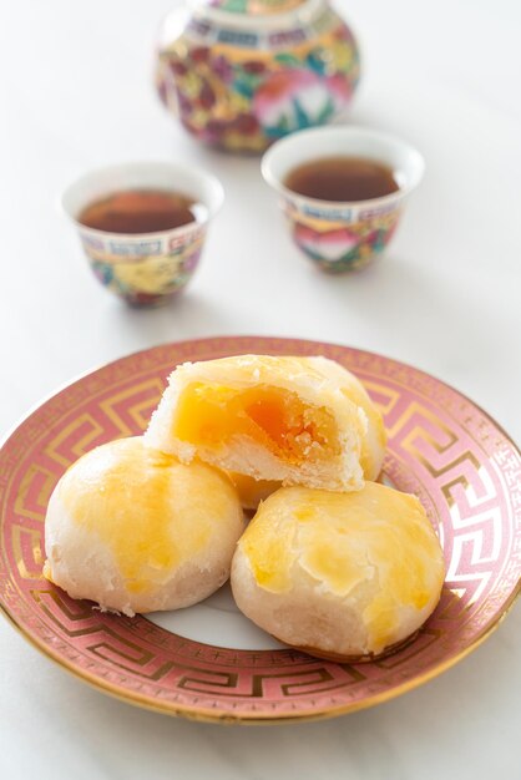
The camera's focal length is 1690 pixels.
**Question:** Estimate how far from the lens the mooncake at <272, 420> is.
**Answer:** It's roughly 43.7 cm from the lens.

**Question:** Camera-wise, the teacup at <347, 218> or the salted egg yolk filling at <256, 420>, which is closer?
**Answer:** The salted egg yolk filling is closer.

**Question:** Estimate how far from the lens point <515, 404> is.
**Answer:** Roughly 51.5 cm.

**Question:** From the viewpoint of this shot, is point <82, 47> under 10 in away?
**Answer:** no

